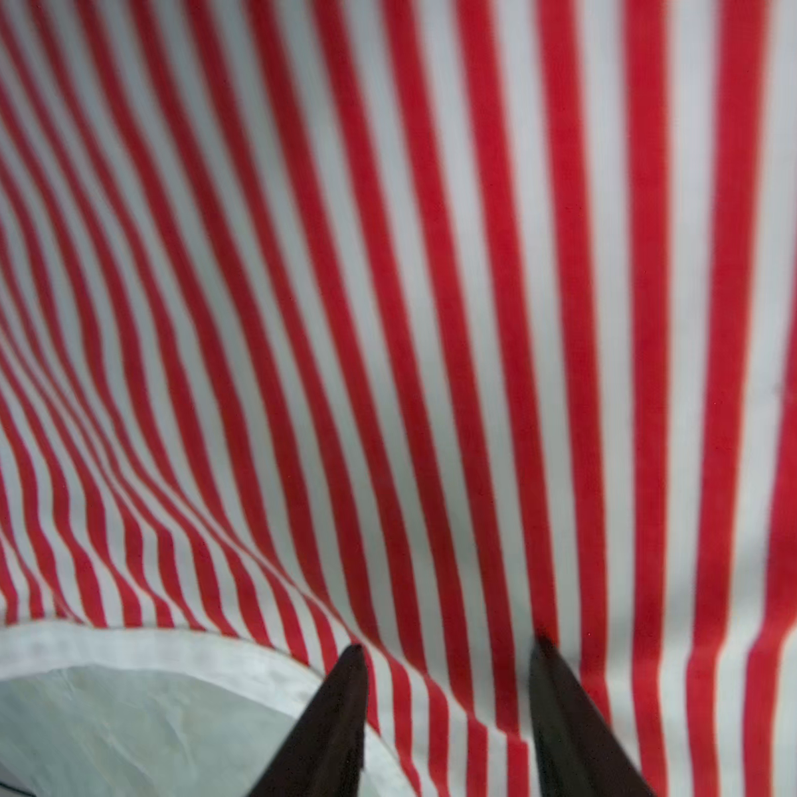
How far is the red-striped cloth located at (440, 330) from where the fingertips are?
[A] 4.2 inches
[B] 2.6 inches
B
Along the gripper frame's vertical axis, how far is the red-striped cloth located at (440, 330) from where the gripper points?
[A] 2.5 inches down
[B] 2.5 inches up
B
